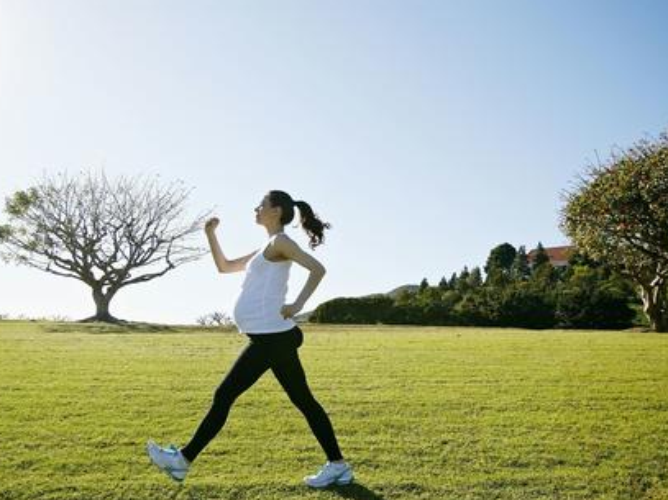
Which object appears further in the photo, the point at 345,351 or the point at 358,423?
the point at 345,351

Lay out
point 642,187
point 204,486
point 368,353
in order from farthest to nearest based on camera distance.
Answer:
point 642,187 > point 368,353 > point 204,486

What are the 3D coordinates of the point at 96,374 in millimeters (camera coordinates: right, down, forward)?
(-4824, 2532, 10284)

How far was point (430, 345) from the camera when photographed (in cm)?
1667

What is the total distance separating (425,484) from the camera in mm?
4877

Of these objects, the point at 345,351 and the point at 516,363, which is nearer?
the point at 516,363

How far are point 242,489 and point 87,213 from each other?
133ft

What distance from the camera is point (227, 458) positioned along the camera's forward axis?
5419 mm

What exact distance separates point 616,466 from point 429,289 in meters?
37.5

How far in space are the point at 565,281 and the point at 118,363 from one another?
39.9m

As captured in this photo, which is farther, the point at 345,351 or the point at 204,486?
the point at 345,351

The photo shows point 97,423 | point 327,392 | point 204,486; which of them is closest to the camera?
point 204,486

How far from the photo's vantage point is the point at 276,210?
206 inches

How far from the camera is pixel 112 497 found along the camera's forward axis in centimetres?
432

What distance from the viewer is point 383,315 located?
38.0 metres

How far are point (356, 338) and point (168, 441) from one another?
46.4ft

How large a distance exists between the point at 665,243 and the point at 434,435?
24384 mm

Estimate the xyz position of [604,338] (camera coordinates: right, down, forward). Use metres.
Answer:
(9.54, 3.19, 19.65)

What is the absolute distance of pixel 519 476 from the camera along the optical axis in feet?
16.9

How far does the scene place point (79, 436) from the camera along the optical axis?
234 inches

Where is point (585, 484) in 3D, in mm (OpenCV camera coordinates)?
(2285, 2164, 5024)

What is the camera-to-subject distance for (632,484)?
16.7 feet

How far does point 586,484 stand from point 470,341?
13233 millimetres
